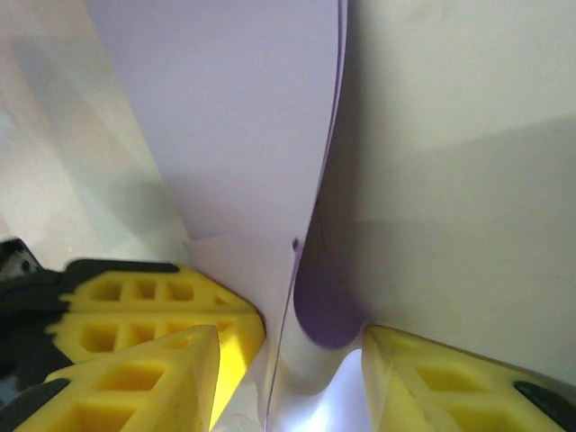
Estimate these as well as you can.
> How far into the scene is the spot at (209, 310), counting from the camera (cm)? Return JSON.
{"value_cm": 12.4}
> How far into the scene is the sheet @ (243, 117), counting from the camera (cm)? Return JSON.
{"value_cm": 9.5}
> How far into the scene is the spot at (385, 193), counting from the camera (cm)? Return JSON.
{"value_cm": 7.5}
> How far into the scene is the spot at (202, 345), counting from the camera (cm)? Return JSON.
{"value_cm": 7.9}
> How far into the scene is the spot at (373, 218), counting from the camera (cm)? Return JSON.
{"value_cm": 7.9}
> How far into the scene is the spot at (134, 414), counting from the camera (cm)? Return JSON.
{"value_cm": 5.5}
